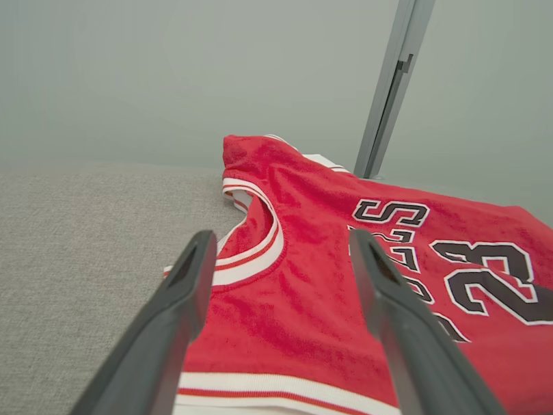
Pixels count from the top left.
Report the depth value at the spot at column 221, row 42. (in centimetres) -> 57.2 centimetres.
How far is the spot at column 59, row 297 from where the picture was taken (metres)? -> 0.214 metres.
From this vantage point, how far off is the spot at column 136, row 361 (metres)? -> 0.064 metres.
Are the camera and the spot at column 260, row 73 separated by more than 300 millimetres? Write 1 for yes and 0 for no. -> 1
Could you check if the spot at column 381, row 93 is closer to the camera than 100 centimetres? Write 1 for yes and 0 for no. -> 1
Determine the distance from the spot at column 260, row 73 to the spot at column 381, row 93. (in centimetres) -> 24.4 centimetres.
